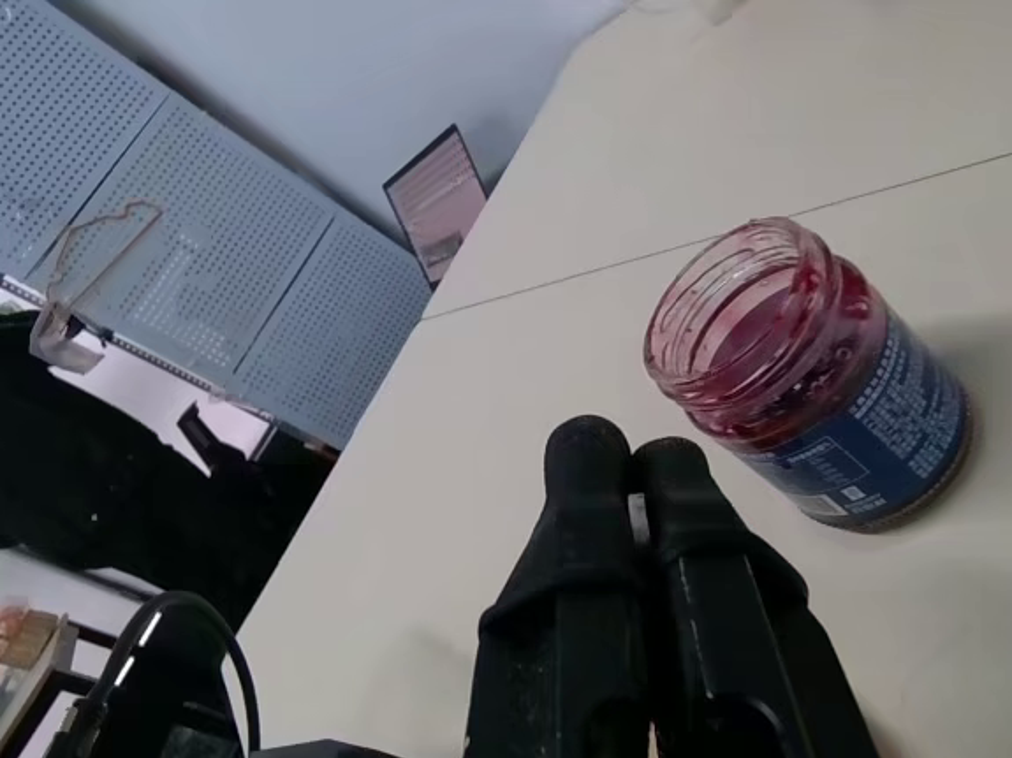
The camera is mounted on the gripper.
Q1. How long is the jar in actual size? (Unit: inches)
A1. 3.6 inches.

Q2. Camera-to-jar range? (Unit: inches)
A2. 6.2 inches.

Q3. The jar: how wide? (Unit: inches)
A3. 2.0 inches.

